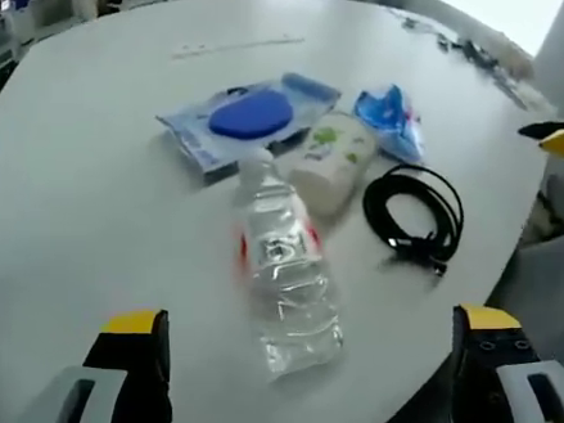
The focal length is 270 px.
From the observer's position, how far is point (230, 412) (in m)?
0.147

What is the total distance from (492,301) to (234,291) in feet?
0.879

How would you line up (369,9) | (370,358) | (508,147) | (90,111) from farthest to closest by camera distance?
(369,9) → (508,147) → (90,111) → (370,358)

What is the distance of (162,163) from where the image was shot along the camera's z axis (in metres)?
0.263

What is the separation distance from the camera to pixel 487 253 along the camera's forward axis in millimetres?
246

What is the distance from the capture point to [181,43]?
45.6 cm

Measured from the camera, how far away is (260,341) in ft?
0.590

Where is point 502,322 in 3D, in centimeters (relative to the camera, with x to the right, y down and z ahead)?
(8.3, 4.4, 7.2)

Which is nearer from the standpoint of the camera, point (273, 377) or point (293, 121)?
point (273, 377)

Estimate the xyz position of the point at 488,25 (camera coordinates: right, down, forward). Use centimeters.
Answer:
(169.9, -153.9, 136.2)

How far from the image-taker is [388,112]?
1.144 ft

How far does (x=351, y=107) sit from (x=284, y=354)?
0.341 m

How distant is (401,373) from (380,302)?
2.50 inches

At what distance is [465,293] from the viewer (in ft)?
0.705

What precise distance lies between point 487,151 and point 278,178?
0.410 m

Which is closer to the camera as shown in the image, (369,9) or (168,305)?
(168,305)

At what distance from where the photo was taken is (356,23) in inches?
28.08

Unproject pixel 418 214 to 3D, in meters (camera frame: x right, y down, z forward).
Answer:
(0.145, 0.004, 0.266)

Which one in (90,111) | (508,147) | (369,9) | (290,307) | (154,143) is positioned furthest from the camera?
(369,9)

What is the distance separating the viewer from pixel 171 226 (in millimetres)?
224

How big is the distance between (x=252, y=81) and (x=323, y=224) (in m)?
0.260

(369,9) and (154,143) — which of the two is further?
(369,9)

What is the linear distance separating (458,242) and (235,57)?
45.1 cm
